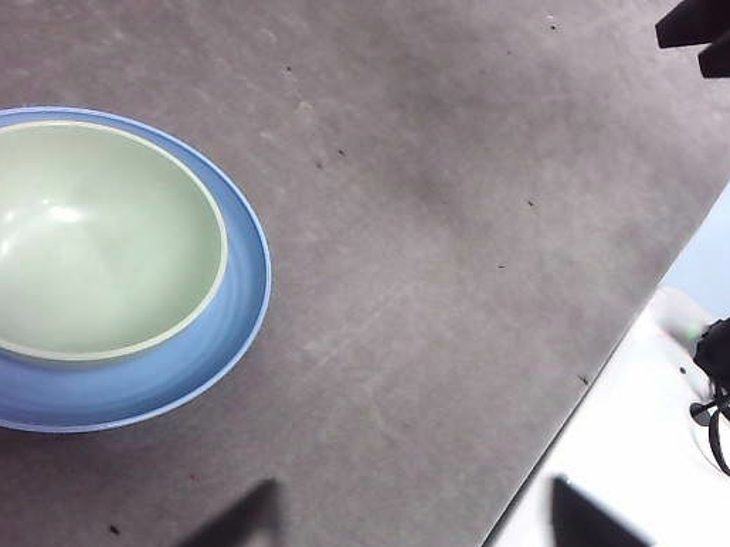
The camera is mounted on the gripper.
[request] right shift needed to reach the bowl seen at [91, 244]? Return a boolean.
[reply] False
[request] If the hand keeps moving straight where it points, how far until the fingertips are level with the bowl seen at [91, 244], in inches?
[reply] Roughly 9.1 in.
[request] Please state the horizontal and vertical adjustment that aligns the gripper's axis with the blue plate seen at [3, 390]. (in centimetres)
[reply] Shift 18.3 cm left and 4.9 cm down.
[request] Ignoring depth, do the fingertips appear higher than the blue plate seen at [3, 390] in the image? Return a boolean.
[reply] False.
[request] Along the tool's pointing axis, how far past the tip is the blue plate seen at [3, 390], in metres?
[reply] 0.154 m ahead.
